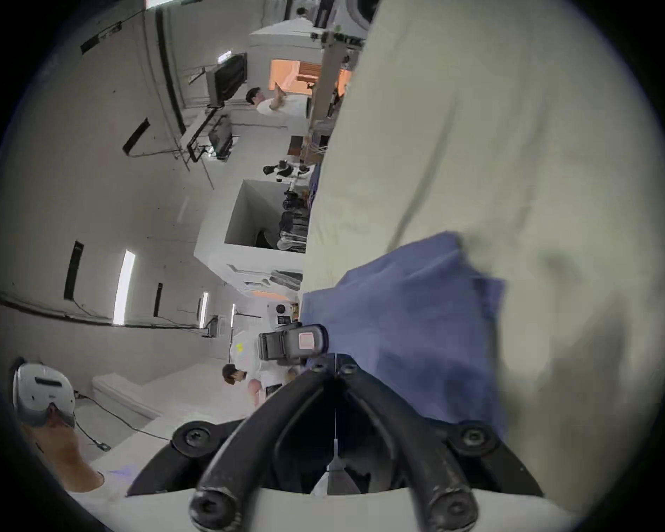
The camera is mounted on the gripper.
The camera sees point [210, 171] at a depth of 5464 millimeters.
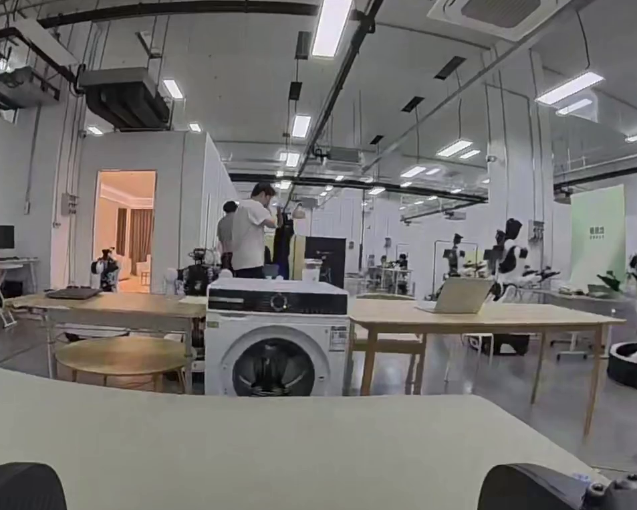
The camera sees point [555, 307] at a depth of 2360 millimeters.
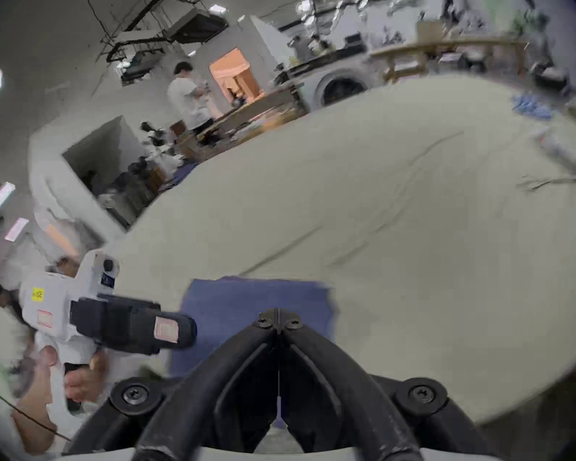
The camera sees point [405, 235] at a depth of 233 millimeters.
